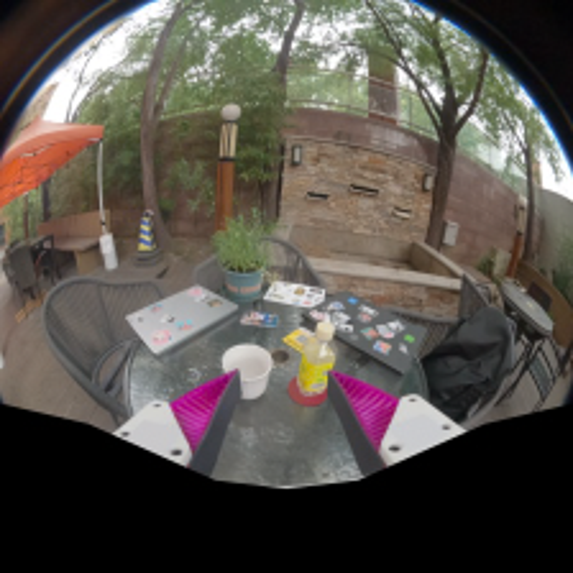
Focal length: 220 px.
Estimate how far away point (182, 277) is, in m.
2.63
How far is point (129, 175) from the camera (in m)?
2.72
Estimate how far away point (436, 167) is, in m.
3.02
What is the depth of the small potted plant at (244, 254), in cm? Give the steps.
Real size ≈ 16.9 cm
Opposite edges: (216, 251), (267, 258)
Size in the image = √((267 − 216)² + (258 − 251)²) = 51 px
Distance = focal length × real size / size in the image = 220 × 16.9 / 51 = 72.9 cm
